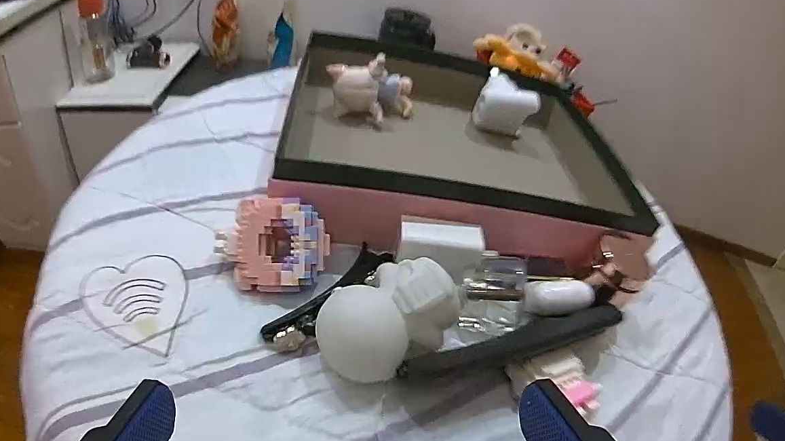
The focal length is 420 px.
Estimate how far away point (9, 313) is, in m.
0.906
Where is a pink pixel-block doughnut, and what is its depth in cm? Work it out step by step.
Pixel: (276, 251)
Edge pixels: (277, 198), (277, 292)
Span in the image = 292 - 198 = 94 px
Physical span: about 5.1 cm
Depth = focal length * physical span / span in the image = 420 * 5.1 / 94 = 22.8 cm
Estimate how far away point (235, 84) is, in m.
0.391
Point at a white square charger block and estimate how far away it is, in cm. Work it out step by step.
Pixel: (440, 241)
Edge pixels: (398, 243), (483, 257)
Span in the image = sqrt((483 - 398)^2 + (257 - 243)^2) = 86 px
Physical span: about 5.0 cm
Depth = focal length * physical span / span in the image = 420 * 5.0 / 86 = 24.4 cm
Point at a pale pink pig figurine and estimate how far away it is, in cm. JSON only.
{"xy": [364, 91], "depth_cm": 33.8}
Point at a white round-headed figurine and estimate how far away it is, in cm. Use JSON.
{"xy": [381, 322], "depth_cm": 18.5}
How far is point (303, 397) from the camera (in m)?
0.192
